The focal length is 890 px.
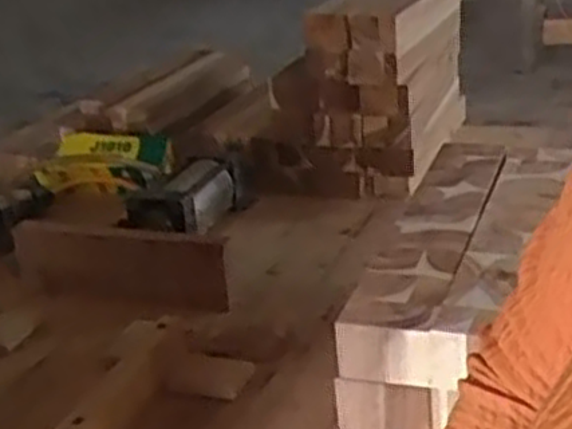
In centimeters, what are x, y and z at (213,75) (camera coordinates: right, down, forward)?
(-12.1, -23.3, 149.6)

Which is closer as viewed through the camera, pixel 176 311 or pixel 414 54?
pixel 176 311

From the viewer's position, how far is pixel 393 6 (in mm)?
1083

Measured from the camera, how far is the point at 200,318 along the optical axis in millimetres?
925

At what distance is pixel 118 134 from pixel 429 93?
44.4cm

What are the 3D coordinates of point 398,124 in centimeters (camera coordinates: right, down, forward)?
(14.3, -11.5, 111.9)

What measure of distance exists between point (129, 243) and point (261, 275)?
0.510 ft

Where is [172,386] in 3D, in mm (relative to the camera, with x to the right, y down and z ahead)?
(-103, 156, 819)

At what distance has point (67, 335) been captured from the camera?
36.07 inches

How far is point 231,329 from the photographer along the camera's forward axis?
0.92m

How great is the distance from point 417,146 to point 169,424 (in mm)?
538

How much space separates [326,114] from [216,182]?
17.5 centimetres

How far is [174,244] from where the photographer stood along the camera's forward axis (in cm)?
94.6

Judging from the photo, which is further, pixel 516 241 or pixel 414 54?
pixel 414 54

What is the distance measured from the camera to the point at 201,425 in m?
0.76

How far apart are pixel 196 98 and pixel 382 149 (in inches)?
16.23

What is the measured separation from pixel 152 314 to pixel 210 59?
713 millimetres

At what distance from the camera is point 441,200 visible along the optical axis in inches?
29.18

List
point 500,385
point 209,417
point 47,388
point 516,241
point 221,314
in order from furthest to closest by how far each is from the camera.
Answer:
point 221,314
point 47,388
point 209,417
point 516,241
point 500,385

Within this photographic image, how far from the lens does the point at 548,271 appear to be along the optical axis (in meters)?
0.36

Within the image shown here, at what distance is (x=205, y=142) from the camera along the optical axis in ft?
4.14

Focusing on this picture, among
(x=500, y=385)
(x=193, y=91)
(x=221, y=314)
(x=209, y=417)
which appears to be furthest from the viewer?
(x=193, y=91)
